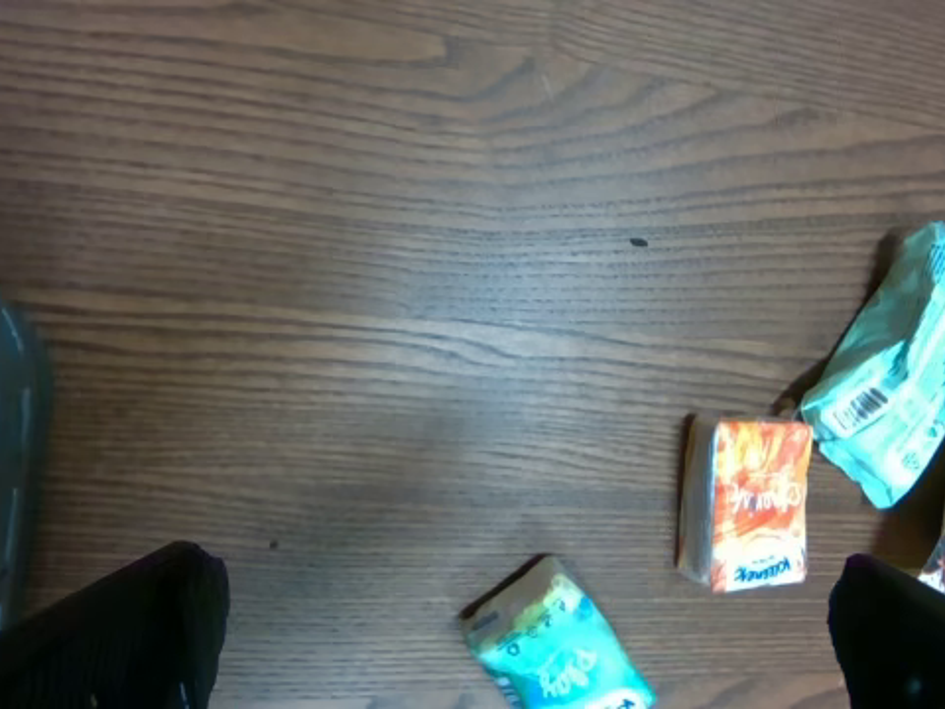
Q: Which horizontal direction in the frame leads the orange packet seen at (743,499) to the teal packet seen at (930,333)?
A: right
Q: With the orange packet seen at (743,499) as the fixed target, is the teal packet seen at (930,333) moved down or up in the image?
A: down
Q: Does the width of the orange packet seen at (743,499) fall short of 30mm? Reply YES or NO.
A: NO
